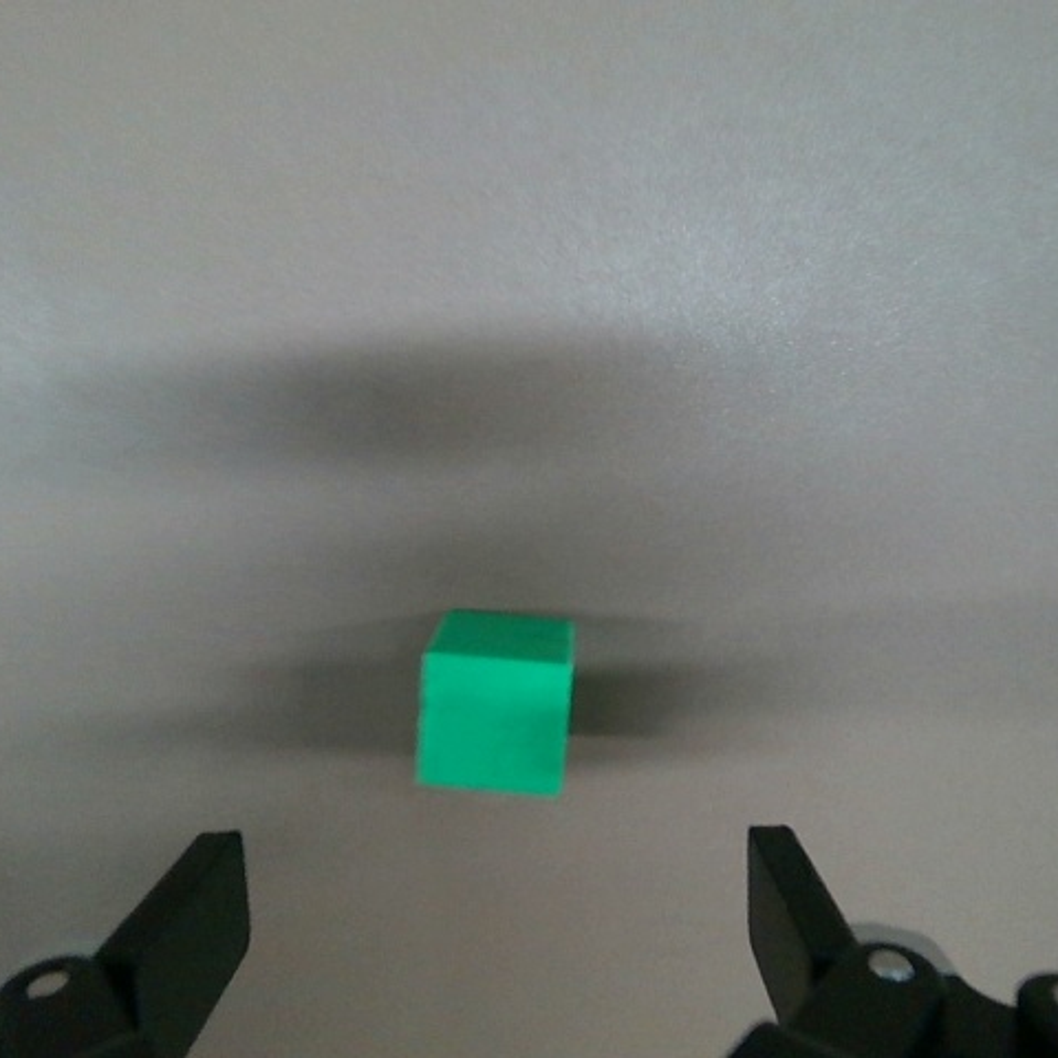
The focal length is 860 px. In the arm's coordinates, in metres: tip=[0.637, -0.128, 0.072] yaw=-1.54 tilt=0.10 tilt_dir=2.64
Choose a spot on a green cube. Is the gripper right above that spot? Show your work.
Green cube: pixel (497, 671)
Spot straight below the gripper: (518, 736)
Gap right in the picture: about -0.005 m
Gap up in the picture: about 0.017 m
Picture right, in the arm's axes = (cos(yaw), sin(yaw)) = (cos(-1.54), sin(-1.54)) = (0.031, -1.000)
Picture up, in the arm's axes = (-sin(yaw), cos(yaw)) = (1.000, 0.031)
Move = gap right * picture right + gap up * picture up = -0.005 * (0.031, -1.000) + 0.017 * (1.000, 0.031) = (0.017, 0.006) m
Target = tip + move = (0.637, -0.128) + (0.017, 0.006) = (0.654, -0.122) m
Length of the move = sqrt(0.017^2 + 0.006^2) = 0.018 m
Lined up (within 0.02 m)? 0.018 < 0.02, so yes
